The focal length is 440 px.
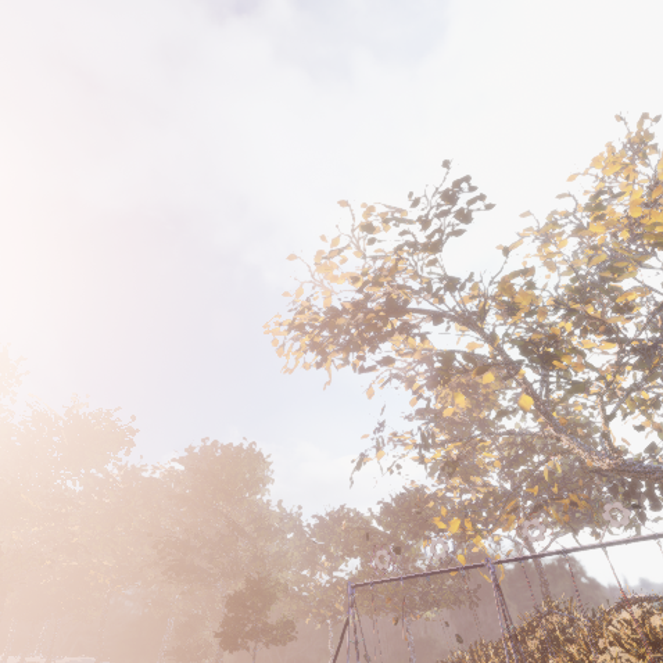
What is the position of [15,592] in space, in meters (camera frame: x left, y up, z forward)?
(51.81, -42.94, 68.69)

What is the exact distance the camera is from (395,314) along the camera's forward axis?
27.0m

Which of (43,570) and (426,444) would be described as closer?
(426,444)

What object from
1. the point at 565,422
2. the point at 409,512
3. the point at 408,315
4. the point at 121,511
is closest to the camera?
the point at 565,422

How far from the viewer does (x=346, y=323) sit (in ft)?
98.7

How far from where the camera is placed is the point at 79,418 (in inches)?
2515

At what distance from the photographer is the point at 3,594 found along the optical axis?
49203 millimetres

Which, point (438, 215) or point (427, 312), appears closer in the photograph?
point (438, 215)

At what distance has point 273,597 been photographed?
38.2m

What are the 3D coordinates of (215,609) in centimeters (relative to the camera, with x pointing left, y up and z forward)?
(1822, -4362, 6720)

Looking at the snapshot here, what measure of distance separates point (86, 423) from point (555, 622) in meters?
60.8

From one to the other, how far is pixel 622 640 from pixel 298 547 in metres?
45.0

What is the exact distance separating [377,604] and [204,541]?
20900 mm

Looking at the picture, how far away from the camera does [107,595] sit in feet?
238

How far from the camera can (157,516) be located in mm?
72734

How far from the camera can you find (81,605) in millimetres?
73309

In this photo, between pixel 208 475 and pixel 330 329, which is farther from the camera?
pixel 208 475

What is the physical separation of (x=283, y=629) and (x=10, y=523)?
114 ft

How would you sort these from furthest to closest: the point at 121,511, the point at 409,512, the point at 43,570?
the point at 43,570
the point at 121,511
the point at 409,512

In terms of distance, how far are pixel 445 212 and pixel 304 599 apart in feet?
171

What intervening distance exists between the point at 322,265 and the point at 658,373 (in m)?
20.3

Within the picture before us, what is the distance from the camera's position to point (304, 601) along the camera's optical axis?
56.5 metres

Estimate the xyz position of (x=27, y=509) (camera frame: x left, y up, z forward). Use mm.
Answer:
(34228, -20054, 47395)
